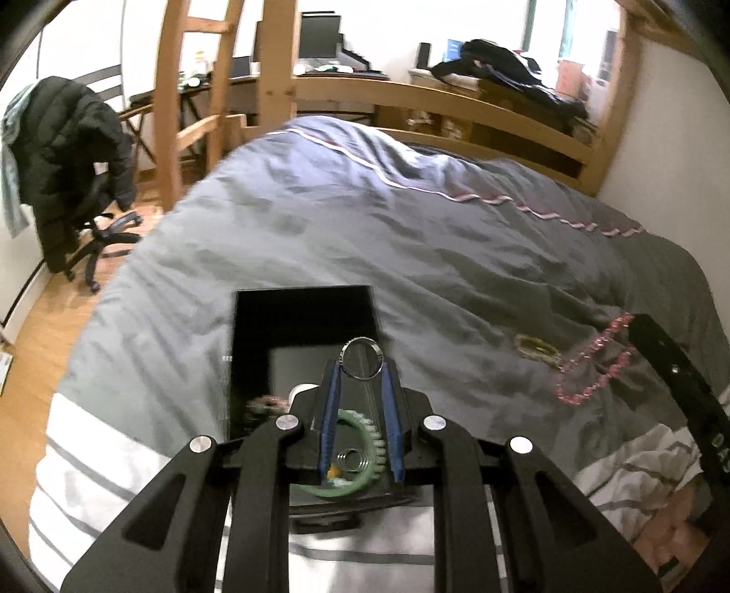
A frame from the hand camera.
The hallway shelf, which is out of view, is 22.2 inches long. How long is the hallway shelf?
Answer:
22.2 inches
How much more distant than the surface at [242, 170] is the surface at [170, 191] in mm?
Answer:
116
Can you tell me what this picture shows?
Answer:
A gripper with blue tips holds a ring over a black box of small items on a bed with grey and striped bedding, with a desk and a chair in the background.
Are the camera and the surface at [469, 326] separated by more than 410 mm?
Answer:
no
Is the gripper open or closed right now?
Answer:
The gripper is nearly closed, with its blue tips holding a ring-shaped object.
Distance of the surface at [456, 425] from the lens in mm?
Answer:
77
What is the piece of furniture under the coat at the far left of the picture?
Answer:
It is a black office chair on wheels.
